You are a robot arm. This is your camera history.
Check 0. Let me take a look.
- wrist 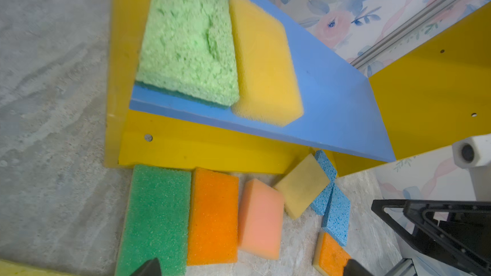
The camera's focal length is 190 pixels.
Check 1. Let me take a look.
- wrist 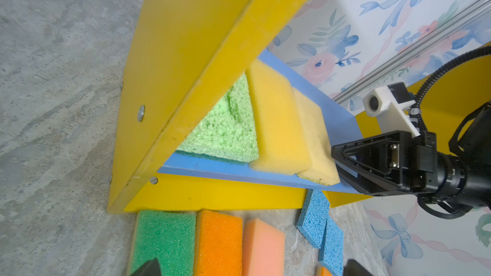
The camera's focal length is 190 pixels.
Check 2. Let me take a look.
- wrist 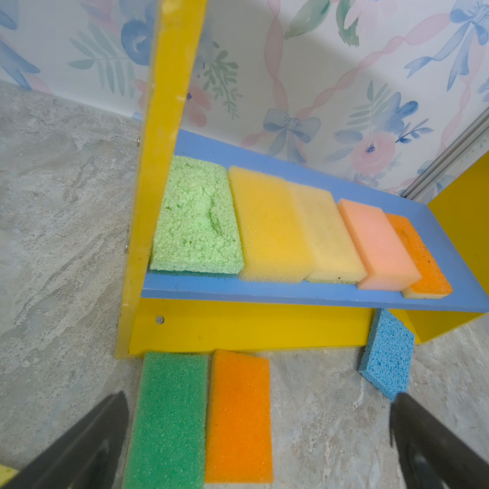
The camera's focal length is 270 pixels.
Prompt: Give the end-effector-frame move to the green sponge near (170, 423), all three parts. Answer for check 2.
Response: Move 0.082m left, 0.166m down and 0.105m forward.

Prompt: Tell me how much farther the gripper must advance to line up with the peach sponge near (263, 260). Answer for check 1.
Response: I'd say 0.136m.

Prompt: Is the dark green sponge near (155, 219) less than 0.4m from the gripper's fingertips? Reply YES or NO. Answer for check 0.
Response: YES

